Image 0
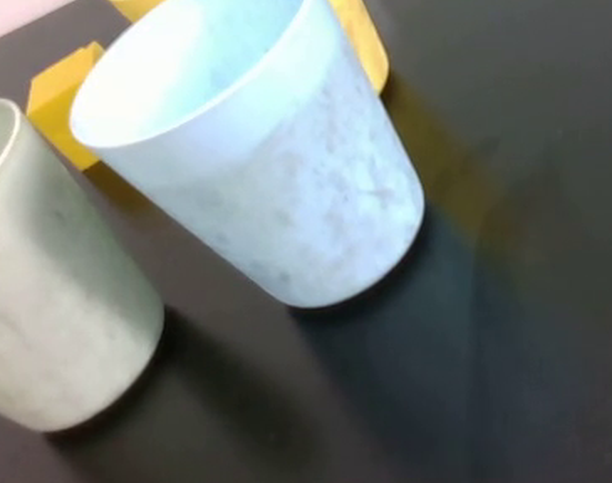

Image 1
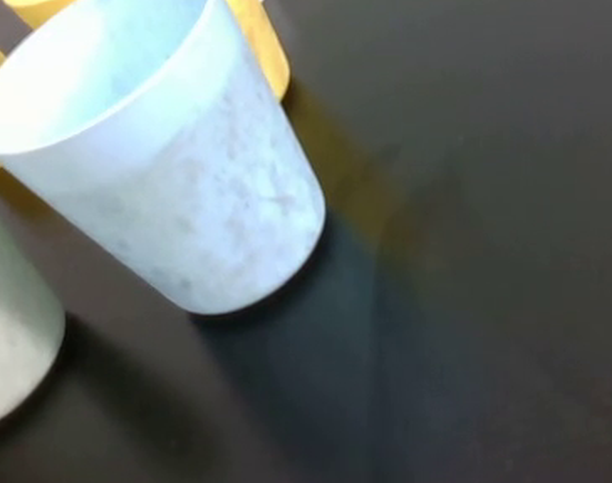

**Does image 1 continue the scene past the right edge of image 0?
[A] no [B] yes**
[B] yes

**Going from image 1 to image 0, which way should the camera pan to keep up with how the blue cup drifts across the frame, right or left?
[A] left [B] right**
[B] right

